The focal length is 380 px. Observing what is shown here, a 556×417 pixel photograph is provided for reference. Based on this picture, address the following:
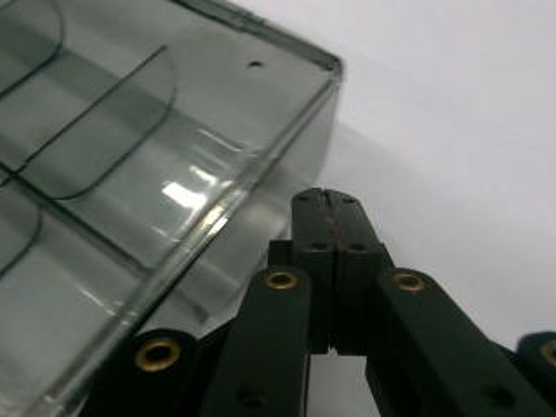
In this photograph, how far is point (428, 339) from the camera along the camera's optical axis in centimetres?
5.5

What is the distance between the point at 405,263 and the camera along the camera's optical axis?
11.6 centimetres

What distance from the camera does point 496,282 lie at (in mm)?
113

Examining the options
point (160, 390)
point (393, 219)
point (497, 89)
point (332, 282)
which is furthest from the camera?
point (497, 89)

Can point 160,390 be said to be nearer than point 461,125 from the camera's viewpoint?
Yes

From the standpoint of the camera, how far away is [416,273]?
0.231ft

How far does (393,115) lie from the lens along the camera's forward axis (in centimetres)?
14.3

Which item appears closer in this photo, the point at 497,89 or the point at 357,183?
the point at 357,183

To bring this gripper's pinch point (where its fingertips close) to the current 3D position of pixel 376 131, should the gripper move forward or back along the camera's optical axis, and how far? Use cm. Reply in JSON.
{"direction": "forward", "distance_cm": 2.8}

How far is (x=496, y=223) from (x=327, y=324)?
3.10 inches

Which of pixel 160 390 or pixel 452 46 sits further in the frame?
pixel 452 46

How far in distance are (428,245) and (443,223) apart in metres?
0.010

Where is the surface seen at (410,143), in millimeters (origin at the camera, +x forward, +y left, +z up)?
(137, -49, 24)

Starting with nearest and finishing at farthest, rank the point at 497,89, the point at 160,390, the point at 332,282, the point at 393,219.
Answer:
the point at 160,390 → the point at 332,282 → the point at 393,219 → the point at 497,89

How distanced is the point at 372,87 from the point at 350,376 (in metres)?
0.107

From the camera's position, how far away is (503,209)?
0.408 ft

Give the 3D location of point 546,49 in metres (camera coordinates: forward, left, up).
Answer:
(0.161, -0.118, 0.070)

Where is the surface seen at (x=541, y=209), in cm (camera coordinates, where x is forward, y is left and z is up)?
(12.4, -8.9, 0.0)

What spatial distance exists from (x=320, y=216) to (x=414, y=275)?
0.026 m

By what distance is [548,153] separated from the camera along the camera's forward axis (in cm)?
13.5

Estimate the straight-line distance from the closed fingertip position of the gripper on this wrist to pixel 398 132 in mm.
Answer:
55

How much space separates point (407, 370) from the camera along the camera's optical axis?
57 millimetres

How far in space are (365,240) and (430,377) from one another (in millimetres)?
32

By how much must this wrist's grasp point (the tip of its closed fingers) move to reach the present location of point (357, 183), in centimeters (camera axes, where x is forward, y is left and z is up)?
(1.7, -1.4, 1.5)

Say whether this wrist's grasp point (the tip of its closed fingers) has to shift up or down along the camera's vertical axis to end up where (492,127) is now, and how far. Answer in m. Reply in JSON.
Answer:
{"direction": "up", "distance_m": 0.037}

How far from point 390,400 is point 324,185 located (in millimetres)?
76

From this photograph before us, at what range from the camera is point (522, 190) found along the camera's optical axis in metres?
0.128
